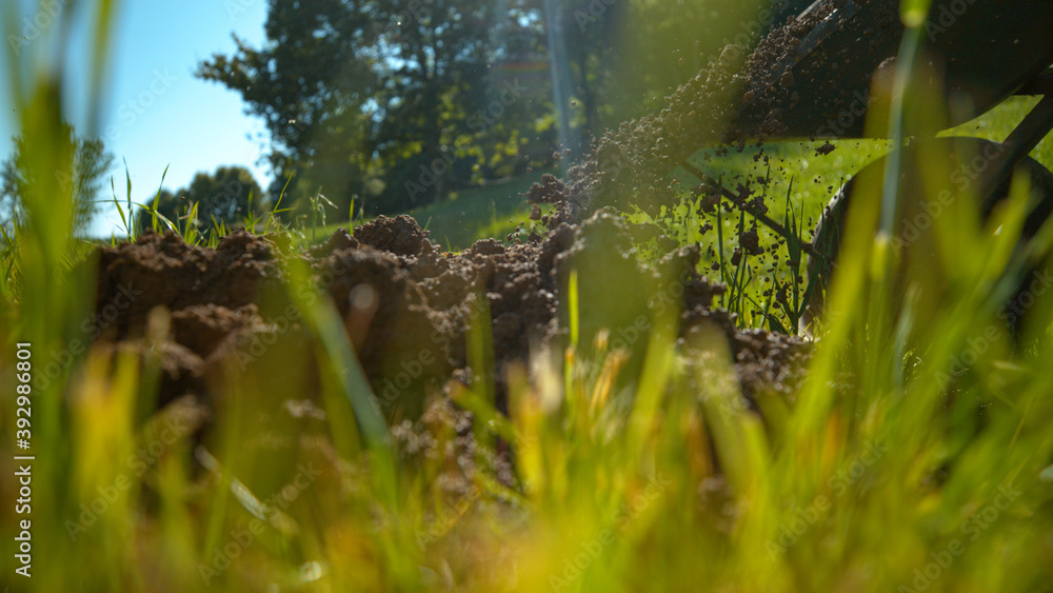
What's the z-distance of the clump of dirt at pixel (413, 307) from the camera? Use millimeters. 958mm
